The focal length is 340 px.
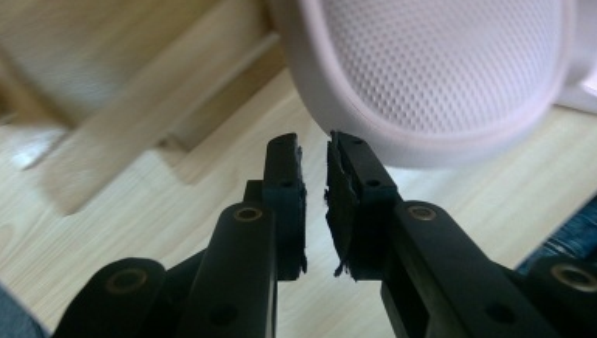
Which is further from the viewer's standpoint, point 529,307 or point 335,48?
point 335,48

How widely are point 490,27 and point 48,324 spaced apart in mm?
398

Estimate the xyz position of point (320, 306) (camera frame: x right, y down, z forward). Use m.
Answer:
(0.020, 0.130, 0.318)

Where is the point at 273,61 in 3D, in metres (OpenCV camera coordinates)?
(-0.023, -0.097, 0.303)

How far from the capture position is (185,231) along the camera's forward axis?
30.2 cm

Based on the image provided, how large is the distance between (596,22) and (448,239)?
0.299 m

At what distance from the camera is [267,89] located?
0.305 metres

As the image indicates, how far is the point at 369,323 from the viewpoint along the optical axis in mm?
323

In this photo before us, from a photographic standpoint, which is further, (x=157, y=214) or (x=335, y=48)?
(x=157, y=214)

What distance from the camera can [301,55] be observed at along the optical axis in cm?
14.6

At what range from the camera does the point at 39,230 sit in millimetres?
288

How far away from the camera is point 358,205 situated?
87 millimetres

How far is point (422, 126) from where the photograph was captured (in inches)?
5.95

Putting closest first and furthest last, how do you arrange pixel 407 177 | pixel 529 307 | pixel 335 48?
pixel 529 307 → pixel 335 48 → pixel 407 177

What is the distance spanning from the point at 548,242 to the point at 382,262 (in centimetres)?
37.6

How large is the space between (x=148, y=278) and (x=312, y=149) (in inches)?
10.17

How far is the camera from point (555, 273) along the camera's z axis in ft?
0.207

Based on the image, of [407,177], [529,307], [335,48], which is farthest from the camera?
[407,177]

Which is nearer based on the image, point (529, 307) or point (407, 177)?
point (529, 307)

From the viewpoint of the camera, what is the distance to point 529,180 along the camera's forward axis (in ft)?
1.102

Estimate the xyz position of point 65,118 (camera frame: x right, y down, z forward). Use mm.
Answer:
(-100, -22, 141)

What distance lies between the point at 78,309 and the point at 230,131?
25.7 centimetres

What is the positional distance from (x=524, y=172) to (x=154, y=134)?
0.344 m
